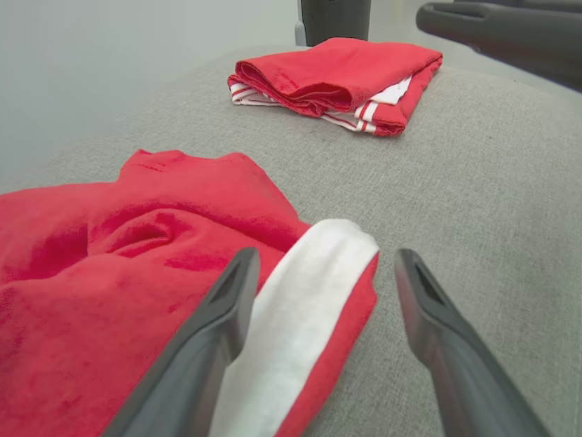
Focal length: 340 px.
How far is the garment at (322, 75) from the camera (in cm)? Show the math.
True span ~ 17.9 cm
Edge pixels: (242, 60), (420, 95)
Span in pixels = sqrt((420 - 242)**2 + (95 - 60)**2) = 181 px
Distance from the camera = focal length * true span / span in pixels = 340 * 17.9 / 181 = 33.6 cm
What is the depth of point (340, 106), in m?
0.30
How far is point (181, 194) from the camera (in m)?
0.16
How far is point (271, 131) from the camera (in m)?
0.31
